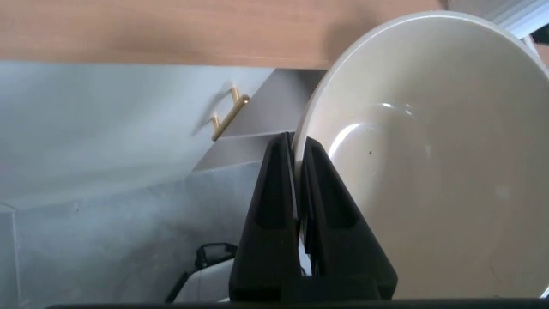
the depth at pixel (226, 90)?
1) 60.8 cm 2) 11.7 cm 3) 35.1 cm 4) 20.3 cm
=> 3) 35.1 cm
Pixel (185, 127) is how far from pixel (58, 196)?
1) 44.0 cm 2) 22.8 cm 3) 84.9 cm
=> 1) 44.0 cm
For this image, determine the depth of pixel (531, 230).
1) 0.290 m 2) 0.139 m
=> 2) 0.139 m
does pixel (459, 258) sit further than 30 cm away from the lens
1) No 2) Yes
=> 1) No
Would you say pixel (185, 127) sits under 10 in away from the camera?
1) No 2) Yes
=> 1) No
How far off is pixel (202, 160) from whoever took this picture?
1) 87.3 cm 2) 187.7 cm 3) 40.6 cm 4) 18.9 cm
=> 1) 87.3 cm
